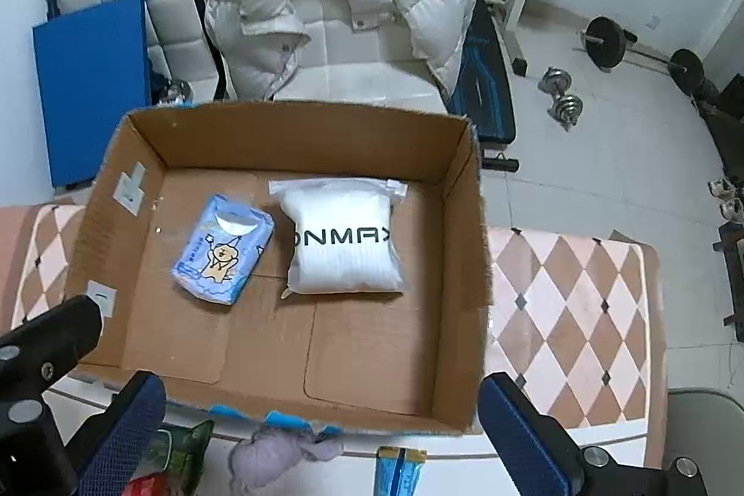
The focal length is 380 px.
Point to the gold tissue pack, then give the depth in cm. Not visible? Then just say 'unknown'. unknown
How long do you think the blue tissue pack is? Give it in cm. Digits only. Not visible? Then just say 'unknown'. 9.6
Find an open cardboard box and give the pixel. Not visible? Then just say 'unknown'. (464, 280)
